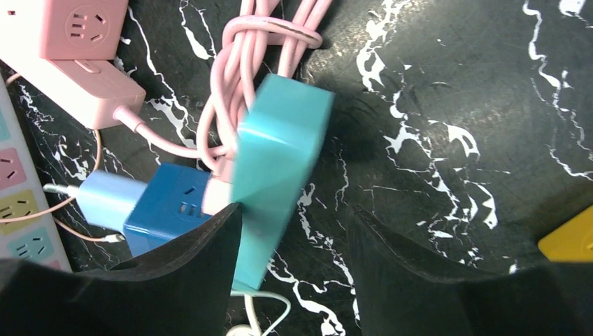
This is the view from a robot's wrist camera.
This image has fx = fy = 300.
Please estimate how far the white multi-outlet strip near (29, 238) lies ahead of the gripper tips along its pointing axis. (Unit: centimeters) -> Roughly 6.3 centimeters.
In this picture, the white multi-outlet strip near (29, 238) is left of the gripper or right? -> Left.
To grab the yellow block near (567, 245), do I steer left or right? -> Right.
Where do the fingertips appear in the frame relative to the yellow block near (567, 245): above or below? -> Above.
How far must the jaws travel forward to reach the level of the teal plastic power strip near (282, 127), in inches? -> Roughly 0.5 inches.
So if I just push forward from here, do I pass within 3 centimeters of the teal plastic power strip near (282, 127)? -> No.
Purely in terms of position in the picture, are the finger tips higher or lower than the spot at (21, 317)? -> Higher.
